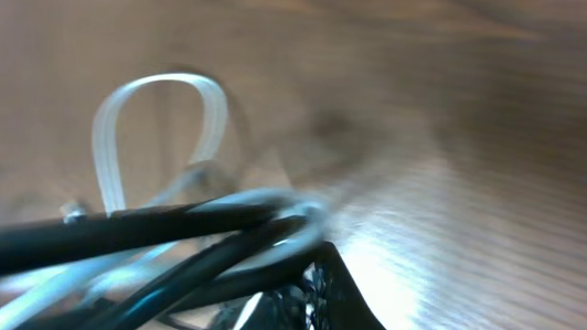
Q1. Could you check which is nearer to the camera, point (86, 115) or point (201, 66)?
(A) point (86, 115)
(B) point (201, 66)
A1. B

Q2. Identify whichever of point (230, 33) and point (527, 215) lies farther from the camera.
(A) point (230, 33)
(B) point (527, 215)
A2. A

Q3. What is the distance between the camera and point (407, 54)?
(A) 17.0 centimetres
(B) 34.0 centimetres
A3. A

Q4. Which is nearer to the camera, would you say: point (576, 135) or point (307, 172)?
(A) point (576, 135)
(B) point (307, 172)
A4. A

